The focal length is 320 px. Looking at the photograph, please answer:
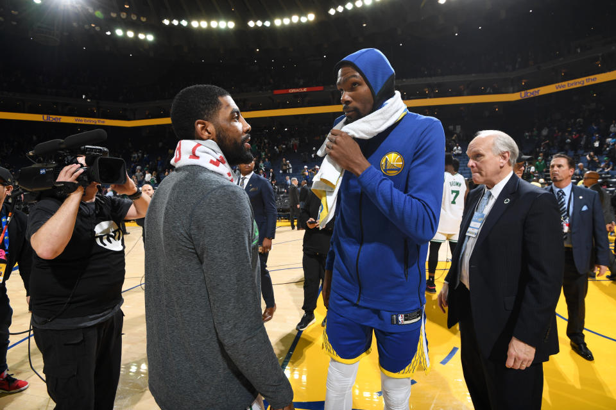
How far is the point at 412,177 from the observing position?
4.62 feet

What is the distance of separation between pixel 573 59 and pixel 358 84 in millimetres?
27580

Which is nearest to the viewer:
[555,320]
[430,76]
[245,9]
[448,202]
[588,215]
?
[555,320]

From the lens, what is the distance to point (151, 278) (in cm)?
109

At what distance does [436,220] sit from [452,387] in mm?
2092

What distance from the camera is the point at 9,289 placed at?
588 cm

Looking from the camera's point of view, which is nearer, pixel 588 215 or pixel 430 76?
pixel 588 215

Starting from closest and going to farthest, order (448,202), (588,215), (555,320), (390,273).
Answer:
(390,273) → (555,320) → (588,215) → (448,202)

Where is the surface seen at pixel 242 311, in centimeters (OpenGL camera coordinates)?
(-19, -31, -94)

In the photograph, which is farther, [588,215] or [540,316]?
[588,215]

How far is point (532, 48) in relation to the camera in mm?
23906

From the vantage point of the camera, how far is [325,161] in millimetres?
1547

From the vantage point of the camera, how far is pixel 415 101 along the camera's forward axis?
2392 centimetres

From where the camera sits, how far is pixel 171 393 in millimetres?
1021

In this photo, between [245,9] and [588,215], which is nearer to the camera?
[588,215]

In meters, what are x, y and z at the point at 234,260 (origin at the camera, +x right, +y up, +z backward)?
(-0.21, -0.16, -0.92)

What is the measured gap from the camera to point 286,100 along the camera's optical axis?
28.9 meters

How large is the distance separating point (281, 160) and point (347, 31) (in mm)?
10120

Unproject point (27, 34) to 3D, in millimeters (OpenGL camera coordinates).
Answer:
(-18854, 11468, -21375)

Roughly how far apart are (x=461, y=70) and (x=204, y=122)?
2895cm

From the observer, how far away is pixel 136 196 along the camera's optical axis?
87.9 inches

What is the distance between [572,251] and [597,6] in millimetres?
28958

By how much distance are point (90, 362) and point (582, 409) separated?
3499 millimetres
